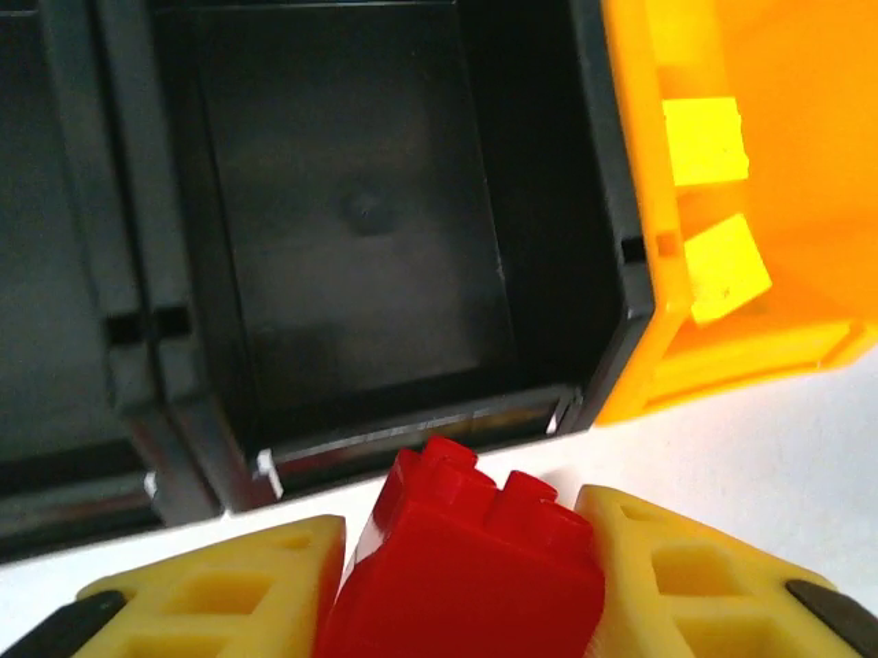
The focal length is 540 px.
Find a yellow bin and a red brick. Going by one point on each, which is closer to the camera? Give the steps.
Yellow bin: pixel (810, 84), depth ≈ 20.5 cm
Red brick: pixel (472, 542), depth ≈ 6.4 cm
Compare the depths: 6.4 < 20.5
Answer: red brick
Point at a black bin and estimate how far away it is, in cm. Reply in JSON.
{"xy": [357, 221], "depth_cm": 19.8}
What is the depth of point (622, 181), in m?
0.140
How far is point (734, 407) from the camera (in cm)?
23.8
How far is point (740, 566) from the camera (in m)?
0.066
